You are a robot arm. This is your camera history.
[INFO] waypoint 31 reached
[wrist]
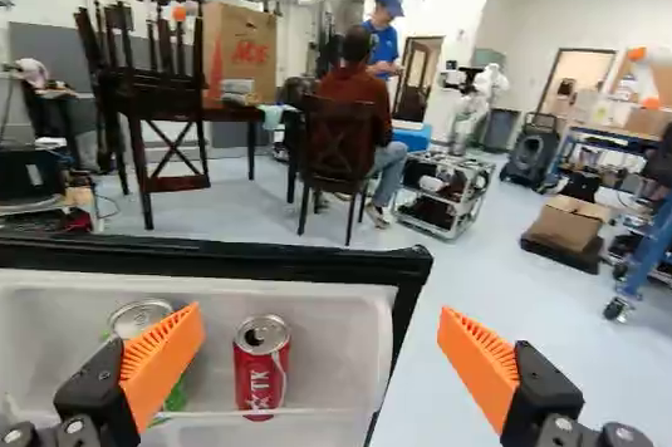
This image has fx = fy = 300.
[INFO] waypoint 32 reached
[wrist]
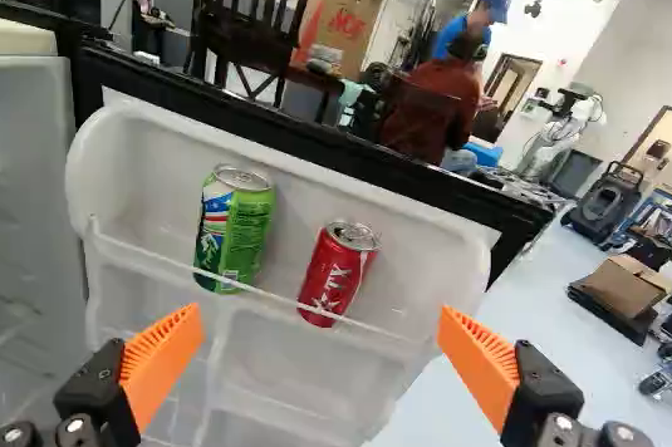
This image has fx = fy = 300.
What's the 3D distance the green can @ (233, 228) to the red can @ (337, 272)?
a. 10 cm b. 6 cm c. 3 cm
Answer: a
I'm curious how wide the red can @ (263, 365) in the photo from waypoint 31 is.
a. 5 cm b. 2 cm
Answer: a
